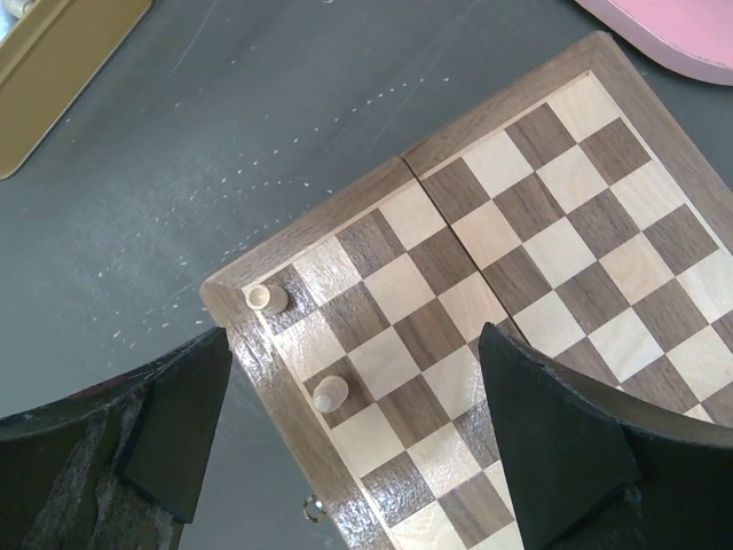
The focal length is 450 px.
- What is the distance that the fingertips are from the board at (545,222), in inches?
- Estimated at 6.1 in.
